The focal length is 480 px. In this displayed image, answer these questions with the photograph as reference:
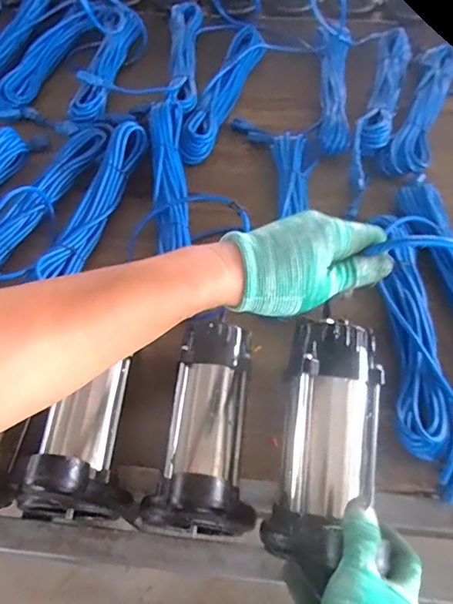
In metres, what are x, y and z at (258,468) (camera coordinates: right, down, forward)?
(0.039, 0.202, 0.587)

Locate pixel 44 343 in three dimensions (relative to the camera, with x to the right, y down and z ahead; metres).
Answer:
(-0.118, 0.027, 0.312)

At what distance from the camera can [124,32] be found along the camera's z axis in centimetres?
96.7

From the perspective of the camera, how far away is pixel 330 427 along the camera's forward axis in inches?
19.38

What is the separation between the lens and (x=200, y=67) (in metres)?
1.059

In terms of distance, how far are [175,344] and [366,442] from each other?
27.1 centimetres

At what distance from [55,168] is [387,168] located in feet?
1.819

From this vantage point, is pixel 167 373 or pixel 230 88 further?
pixel 230 88

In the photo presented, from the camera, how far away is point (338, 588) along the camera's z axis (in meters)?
0.341

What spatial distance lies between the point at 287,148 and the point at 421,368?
41.6cm

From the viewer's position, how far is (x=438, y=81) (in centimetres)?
87.0

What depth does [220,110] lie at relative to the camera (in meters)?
0.885

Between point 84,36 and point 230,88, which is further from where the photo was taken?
point 84,36

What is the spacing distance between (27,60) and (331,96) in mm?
595

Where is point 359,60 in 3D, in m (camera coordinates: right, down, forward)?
(0.274, -0.498, 0.997)

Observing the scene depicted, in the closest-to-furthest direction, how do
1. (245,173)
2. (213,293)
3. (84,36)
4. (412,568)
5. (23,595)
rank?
1. (213,293)
2. (412,568)
3. (245,173)
4. (84,36)
5. (23,595)

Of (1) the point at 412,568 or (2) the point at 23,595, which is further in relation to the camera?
(2) the point at 23,595

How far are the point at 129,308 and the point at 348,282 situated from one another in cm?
16.9

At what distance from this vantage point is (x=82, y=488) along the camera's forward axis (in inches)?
18.00

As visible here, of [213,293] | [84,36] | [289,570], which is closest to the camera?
[213,293]

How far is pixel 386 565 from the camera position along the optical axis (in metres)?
0.382

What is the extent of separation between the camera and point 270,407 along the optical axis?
0.658 meters

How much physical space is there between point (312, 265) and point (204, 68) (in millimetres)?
871
